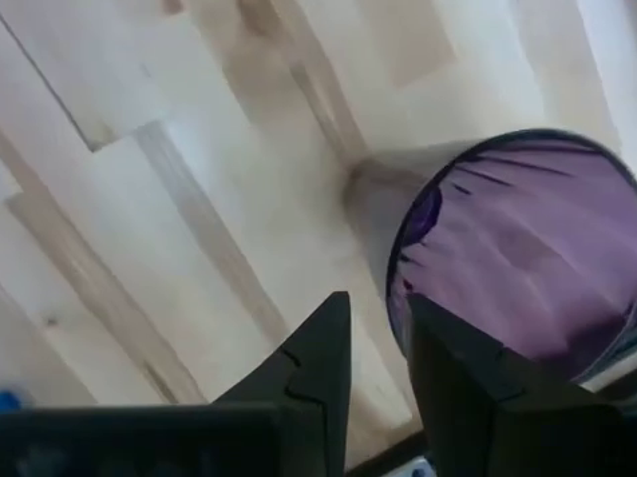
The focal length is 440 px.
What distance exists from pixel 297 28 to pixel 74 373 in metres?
0.258

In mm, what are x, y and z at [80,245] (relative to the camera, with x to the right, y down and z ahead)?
(-143, 4, 271)

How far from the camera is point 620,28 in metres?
0.279

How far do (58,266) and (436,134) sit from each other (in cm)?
25.0

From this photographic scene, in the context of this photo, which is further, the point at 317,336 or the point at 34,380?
the point at 34,380

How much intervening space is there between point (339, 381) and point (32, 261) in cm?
26.7

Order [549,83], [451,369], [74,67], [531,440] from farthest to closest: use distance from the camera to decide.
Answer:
[549,83], [74,67], [451,369], [531,440]

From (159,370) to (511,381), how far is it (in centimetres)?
27.5

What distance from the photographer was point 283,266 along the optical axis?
29.0 cm

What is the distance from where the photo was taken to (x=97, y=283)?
0.278 metres

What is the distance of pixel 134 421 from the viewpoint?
0.116 ft

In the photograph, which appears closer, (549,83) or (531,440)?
(531,440)

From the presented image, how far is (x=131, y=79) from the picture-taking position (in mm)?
254

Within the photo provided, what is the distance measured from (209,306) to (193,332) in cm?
2.0

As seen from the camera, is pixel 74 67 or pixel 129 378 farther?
pixel 129 378

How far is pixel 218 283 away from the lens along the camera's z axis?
11.30 inches

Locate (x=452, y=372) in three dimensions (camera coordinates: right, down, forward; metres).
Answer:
(0.023, 0.023, 0.074)

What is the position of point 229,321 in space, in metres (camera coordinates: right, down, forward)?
(-0.058, 0.055, 0.294)

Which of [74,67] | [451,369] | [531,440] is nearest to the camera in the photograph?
[531,440]

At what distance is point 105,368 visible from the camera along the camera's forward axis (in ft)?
0.952

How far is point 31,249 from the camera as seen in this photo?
0.882ft

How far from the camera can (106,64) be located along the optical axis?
251 millimetres

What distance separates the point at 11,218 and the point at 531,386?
29.3cm
